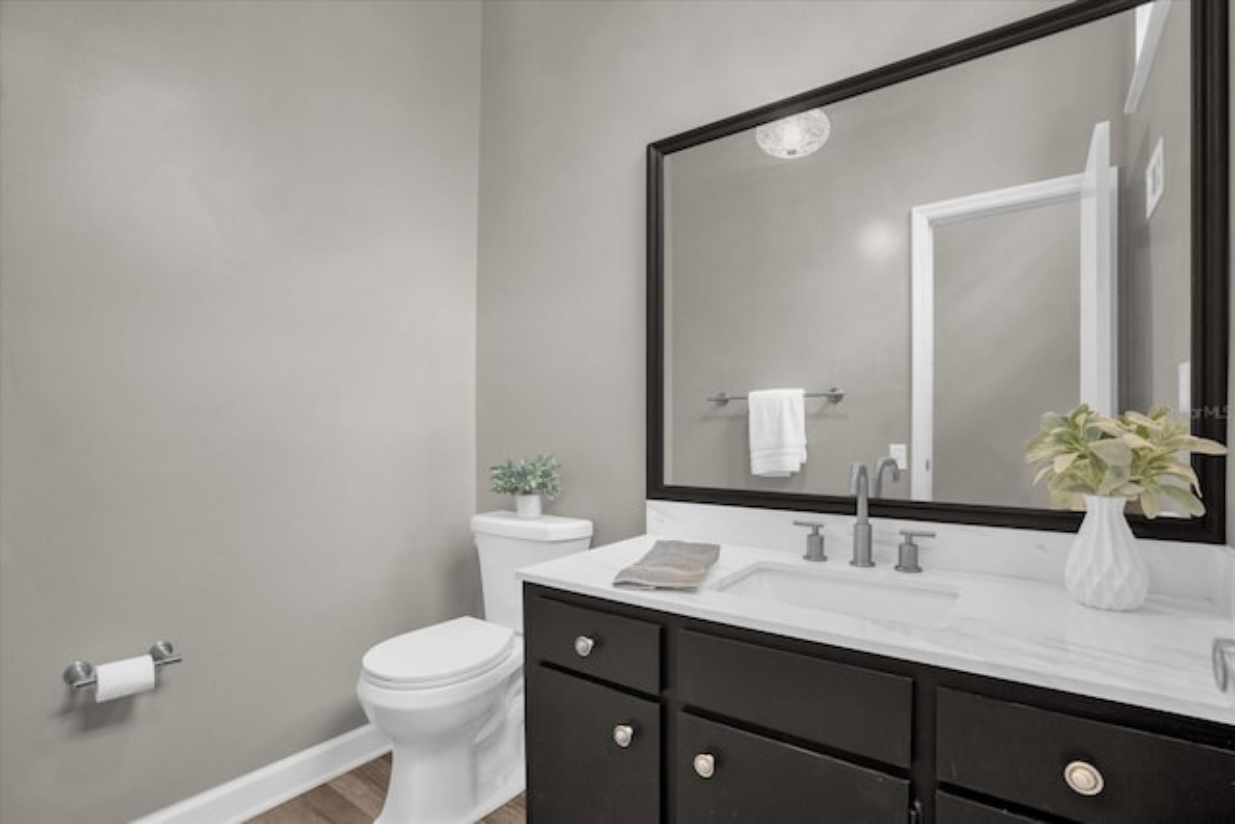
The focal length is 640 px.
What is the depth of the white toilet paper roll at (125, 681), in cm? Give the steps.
Opposite edges: (94, 686), (156, 671)
True span: about 15.6 cm
Span in the image = sqrt((156 - 94)^2 + (686 - 671)^2) = 64 px
Depth = focal length * true span / span in the image = 640 * 15.6 / 64 = 156.0 cm
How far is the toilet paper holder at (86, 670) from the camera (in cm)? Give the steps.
Opposite edges: (63, 679), (175, 650)
True span: about 28.1 cm
Span in the image = sqrt((175 - 63)^2 + (679 - 650)^2) = 116 px
Depth = focal length * true span / span in the image = 640 * 28.1 / 116 = 155.0 cm
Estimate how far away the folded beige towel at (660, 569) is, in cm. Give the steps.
Opposite edges: (613, 584), (719, 545)
True span: about 23.7 cm
Span in the image = sqrt((719 - 613)^2 + (584 - 545)^2) = 113 px
Depth = focal length * true span / span in the image = 640 * 23.7 / 113 = 134.2 cm
